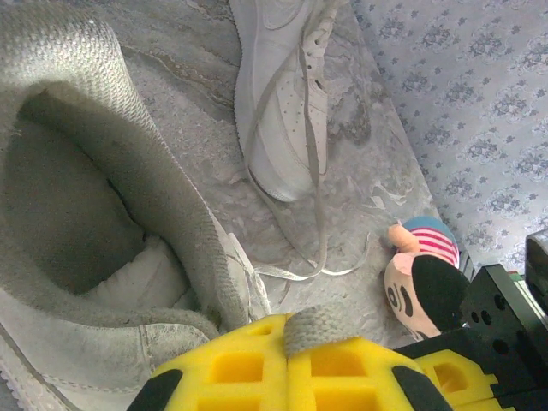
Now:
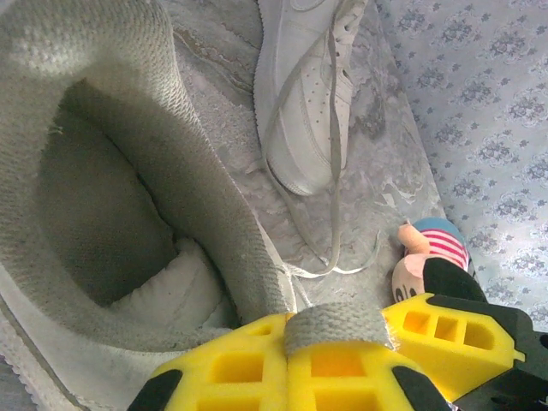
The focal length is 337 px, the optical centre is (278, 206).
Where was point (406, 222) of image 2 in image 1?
[396, 222]
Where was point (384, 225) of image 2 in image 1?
[374, 227]
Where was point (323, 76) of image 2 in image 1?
[296, 88]
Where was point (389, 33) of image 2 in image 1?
[371, 42]
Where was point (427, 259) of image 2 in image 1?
[416, 257]
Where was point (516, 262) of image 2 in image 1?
[514, 257]
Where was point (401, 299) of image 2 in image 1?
[393, 297]
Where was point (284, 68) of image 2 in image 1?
[260, 83]
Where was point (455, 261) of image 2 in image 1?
[445, 258]
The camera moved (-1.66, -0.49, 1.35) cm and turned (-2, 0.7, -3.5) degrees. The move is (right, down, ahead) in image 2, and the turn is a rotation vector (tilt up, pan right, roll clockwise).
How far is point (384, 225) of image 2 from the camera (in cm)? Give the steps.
Match in image 1: (374, 227)
Lens distortion: small
With the camera's turn undone = (374, 227) rotated by (2, -0.7, 3.5) degrees = (368, 221)
Parallax in x = 368 - 384 = -16 px
Pixels from centre = 368 - 278 = 90 px
Depth = (focal length × move right - pixels from centre × move ahead) / parallax = (337 × (-1.66) - 90 × 1.35) / (-16) = (-559.42 - 121.5) / (-16) = -680.92 / (-16) = 42.6 cm
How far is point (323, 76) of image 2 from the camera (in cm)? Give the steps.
Match in image 1: (296, 88)
Lens distortion: small
With the camera's turn undone = (296, 88) rotated by (2, -0.7, 3.5) degrees = (300, 76)
Parallax in x = 300 - 323 = -23 px
Pixels from centre = 300 - 278 = 22 px
Depth = (focal length × move right - pixels from centre × move ahead) / parallax = (337 × (-1.66) - 22 × 1.35) / (-23) = (-559.42 - 29.7) / (-23) = -589.12 / (-23) = 25.6 cm
